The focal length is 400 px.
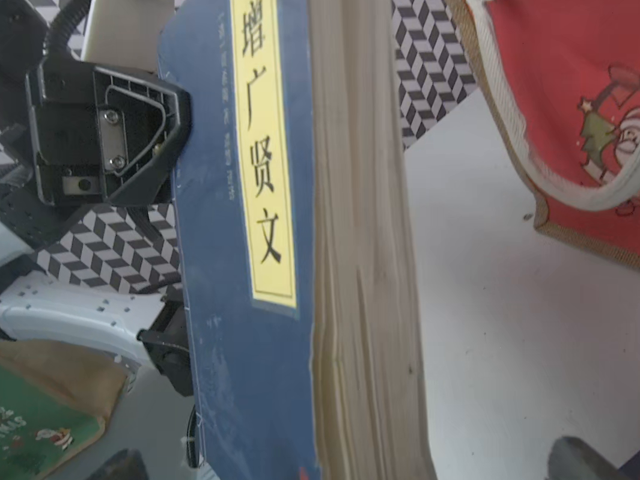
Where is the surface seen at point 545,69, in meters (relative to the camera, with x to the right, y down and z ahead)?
(0.142, -0.100, 0.255)

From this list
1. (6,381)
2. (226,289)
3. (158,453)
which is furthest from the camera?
(6,381)

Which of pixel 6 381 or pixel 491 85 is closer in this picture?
pixel 491 85

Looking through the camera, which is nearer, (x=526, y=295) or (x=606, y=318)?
(x=606, y=318)

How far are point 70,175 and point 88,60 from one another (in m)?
0.059

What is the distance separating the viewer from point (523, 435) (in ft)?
0.929

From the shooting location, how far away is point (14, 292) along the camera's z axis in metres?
0.401

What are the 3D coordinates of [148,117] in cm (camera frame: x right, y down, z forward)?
(-9.1, -6.0, 21.1)

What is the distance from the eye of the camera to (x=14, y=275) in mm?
401

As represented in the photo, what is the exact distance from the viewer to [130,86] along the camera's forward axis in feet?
0.645

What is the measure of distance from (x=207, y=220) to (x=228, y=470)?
89 mm

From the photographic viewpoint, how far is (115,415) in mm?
640

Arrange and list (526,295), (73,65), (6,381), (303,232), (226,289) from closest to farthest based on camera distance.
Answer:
(303,232) → (226,289) → (73,65) → (526,295) → (6,381)

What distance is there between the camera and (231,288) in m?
0.140

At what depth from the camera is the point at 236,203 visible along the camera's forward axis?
5.23 inches

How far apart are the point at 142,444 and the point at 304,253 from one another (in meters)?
0.563

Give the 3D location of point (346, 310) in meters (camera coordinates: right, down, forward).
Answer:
(0.006, 0.015, 0.092)

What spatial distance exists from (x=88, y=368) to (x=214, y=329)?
642mm

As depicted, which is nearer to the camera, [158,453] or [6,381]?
[158,453]

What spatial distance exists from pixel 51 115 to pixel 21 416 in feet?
1.939

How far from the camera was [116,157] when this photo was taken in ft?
0.701

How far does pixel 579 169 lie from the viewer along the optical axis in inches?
11.39

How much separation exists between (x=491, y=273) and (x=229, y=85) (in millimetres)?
342
